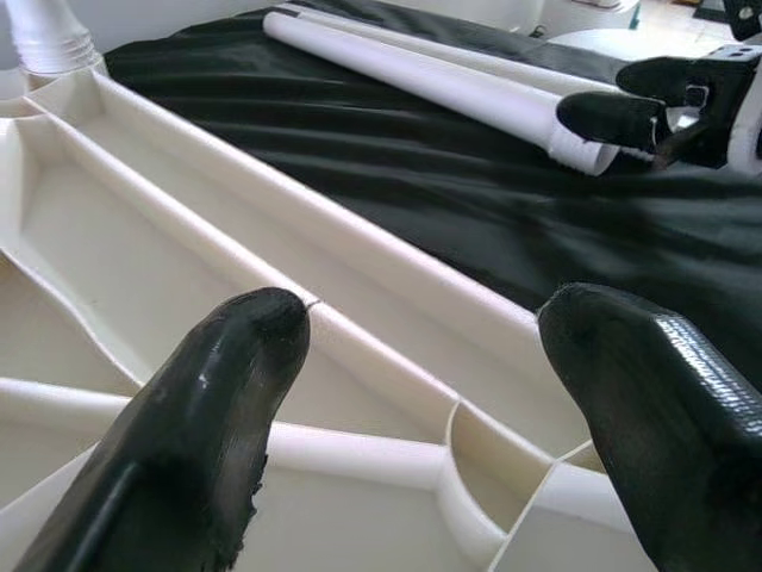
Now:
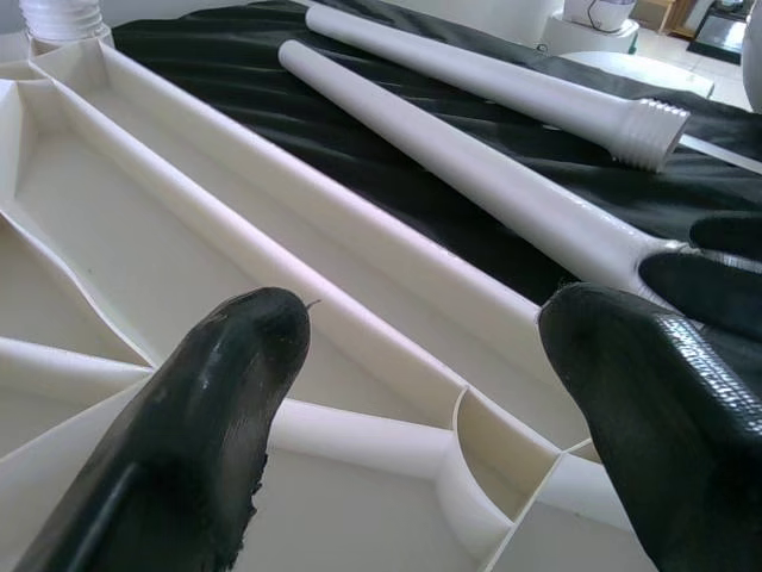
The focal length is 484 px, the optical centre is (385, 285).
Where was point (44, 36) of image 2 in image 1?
[39, 70]
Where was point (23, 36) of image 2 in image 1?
[19, 72]
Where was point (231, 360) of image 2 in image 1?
on the gripper
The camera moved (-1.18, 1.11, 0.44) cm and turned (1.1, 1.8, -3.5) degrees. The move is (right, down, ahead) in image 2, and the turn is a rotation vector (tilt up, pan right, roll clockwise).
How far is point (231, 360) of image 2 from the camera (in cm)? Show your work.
Same point in image 1: it moves with the camera, so can't triangulate
Depth by eye: about 6.9 cm
